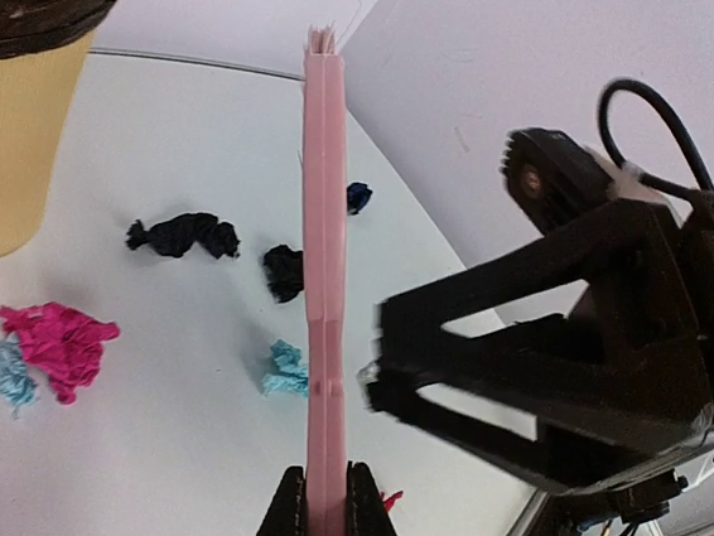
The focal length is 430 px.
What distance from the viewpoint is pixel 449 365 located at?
9.6cm

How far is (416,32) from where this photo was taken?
25.60 inches

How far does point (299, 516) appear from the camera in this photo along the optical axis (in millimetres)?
71

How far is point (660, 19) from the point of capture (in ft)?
1.345

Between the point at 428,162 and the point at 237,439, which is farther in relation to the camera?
the point at 428,162

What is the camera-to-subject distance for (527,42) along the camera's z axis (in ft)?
1.769

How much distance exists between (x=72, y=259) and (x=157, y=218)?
90 mm

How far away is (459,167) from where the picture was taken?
2.122 feet

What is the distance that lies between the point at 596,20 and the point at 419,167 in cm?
36.8

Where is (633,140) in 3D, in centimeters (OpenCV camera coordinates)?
(37.1, -16.6, 47.6)

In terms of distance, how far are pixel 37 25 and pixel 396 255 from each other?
45.4 cm

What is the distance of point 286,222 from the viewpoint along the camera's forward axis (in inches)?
17.59

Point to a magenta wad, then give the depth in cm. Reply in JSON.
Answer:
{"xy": [58, 347], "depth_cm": 20.6}

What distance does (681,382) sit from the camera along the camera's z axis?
7.3cm

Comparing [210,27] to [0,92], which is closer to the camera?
[0,92]

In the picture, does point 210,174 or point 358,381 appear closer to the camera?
point 358,381

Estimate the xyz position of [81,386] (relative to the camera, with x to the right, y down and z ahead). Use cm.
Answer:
(-17.1, 7.5, 22.4)

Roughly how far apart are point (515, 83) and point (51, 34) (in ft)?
1.936
